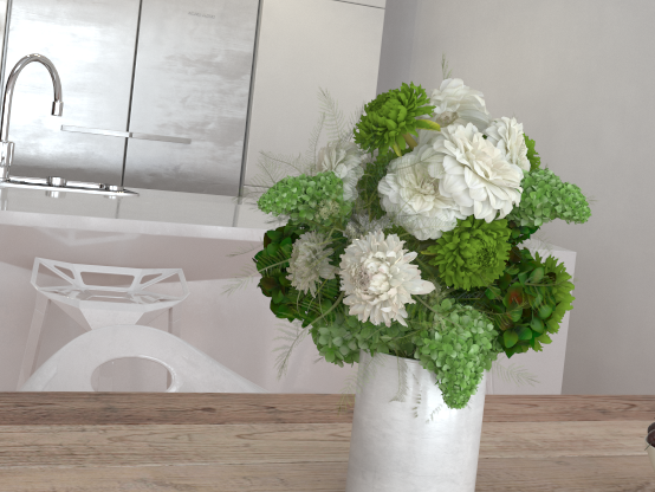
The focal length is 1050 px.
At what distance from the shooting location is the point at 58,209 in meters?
2.67

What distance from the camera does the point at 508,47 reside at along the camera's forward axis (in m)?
4.52

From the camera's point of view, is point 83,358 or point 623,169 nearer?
point 83,358

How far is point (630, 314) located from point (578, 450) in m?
2.45

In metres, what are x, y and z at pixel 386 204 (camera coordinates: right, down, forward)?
(0.05, -0.04, 0.98)

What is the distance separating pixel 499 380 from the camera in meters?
3.22

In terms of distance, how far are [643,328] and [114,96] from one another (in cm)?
239

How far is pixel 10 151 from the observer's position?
3.05m

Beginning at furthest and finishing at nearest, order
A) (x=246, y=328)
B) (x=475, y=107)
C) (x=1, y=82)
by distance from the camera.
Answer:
1. (x=1, y=82)
2. (x=246, y=328)
3. (x=475, y=107)

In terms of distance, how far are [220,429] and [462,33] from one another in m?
3.81

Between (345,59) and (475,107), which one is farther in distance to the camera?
(345,59)

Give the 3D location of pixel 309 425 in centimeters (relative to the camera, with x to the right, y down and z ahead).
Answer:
(-2, 23, 140)

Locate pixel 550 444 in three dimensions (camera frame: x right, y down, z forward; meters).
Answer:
(0.30, 0.27, 1.44)

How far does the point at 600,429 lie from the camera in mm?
1559

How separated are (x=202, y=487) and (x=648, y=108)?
301 cm

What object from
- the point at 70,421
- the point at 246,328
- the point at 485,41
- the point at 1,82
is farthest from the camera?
the point at 485,41

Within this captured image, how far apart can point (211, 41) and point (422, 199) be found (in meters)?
3.87

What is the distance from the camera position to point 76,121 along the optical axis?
14.7 feet

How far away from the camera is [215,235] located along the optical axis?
9.10 ft

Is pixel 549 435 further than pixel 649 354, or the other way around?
pixel 649 354

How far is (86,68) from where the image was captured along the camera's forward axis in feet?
14.7

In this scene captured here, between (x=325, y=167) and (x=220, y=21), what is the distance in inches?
152

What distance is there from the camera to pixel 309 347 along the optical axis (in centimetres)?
300
